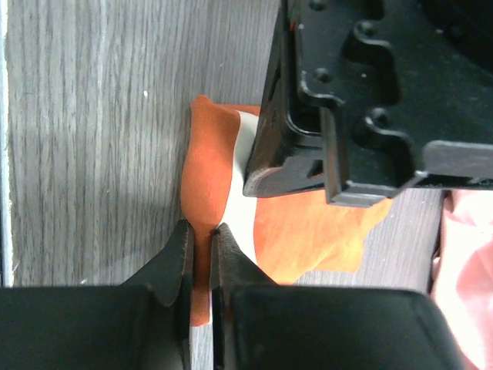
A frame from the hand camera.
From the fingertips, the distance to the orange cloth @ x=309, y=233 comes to 2.8 inches.
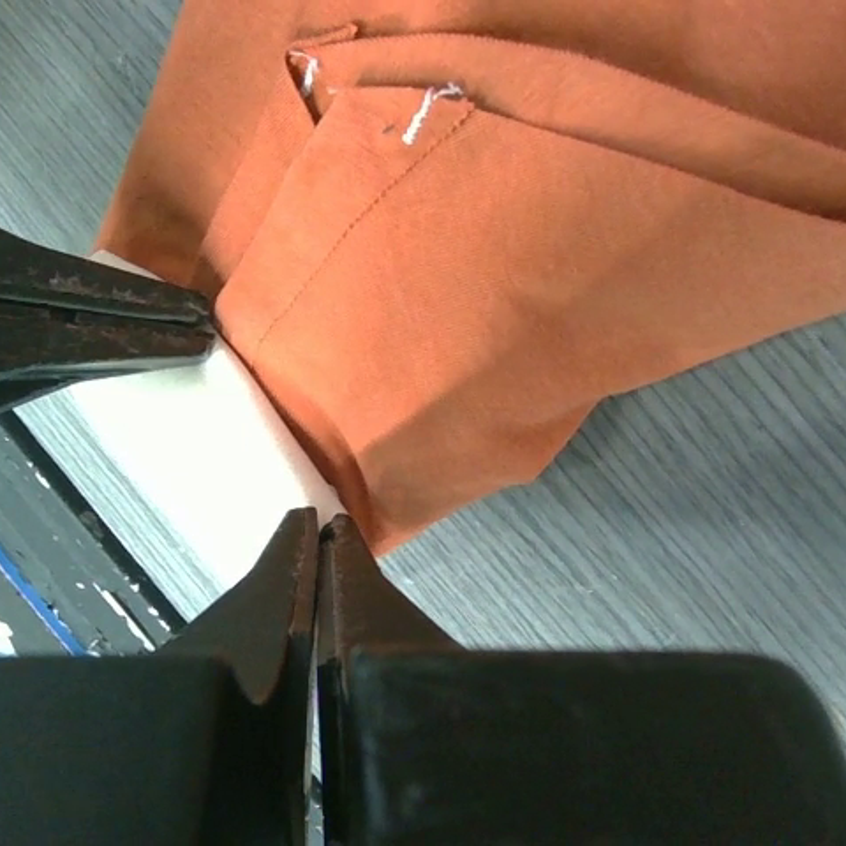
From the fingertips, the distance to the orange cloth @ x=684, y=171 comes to 3.5 inches.
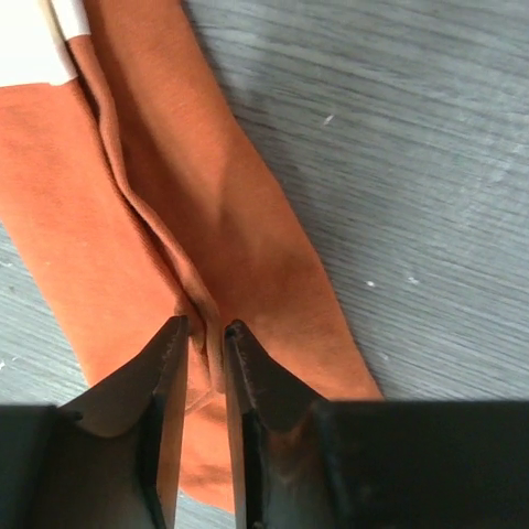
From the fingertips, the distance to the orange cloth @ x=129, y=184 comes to 1.9 inches.
